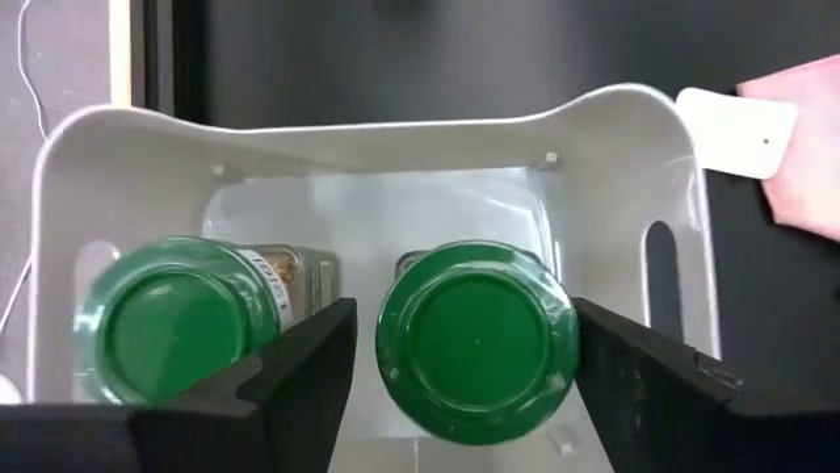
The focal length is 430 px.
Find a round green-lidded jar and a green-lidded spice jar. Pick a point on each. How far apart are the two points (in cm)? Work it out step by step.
Round green-lidded jar: at (477, 326), depth ≈ 9.1 cm
Green-lidded spice jar: at (197, 297), depth ≈ 9.1 cm
Gap in the image plane ≈ 6.0 cm
Depth gap = 9.1 − 9.1 = 0.0 cm
Total distance = √(gap in the image plane² + depth gap²) = √(6.0² + 0.0²) = 6.0 cm
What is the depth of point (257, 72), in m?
0.209
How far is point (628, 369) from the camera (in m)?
0.077
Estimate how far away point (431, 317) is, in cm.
9.1
